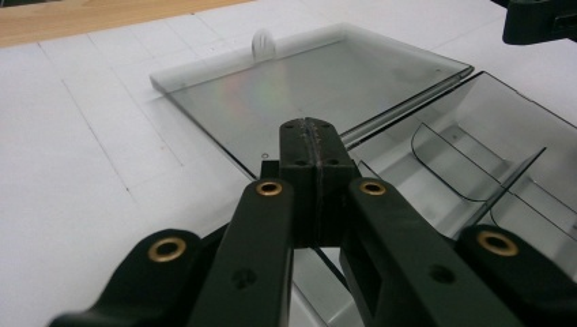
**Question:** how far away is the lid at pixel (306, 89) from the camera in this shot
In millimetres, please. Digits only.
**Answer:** 228

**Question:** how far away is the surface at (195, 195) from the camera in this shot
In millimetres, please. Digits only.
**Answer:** 157

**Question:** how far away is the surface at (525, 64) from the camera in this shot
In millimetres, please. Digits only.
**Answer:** 322

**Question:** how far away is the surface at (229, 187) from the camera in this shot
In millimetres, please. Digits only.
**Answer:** 164

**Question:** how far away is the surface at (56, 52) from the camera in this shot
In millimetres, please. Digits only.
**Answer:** 209

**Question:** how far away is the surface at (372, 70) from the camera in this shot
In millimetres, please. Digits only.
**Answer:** 261

